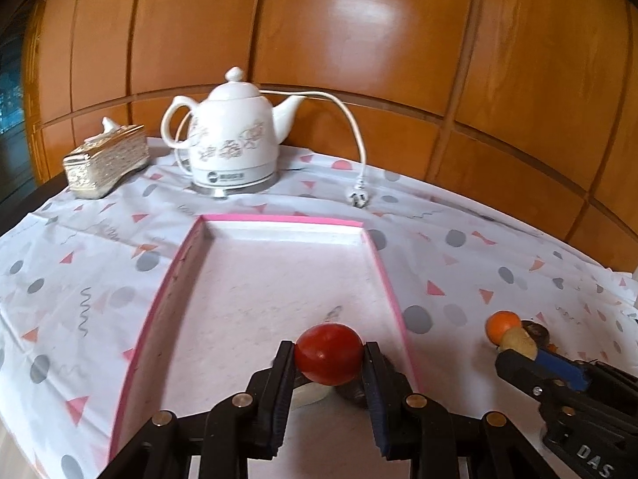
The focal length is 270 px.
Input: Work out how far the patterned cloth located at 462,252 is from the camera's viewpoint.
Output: It's roughly 34.8 cm from the lens.
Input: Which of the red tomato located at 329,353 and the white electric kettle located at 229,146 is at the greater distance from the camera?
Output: My answer is the white electric kettle.
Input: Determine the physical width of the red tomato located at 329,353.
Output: It's about 3.0 cm across.
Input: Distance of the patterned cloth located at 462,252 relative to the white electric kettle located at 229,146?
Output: They're about 35.7 cm apart.
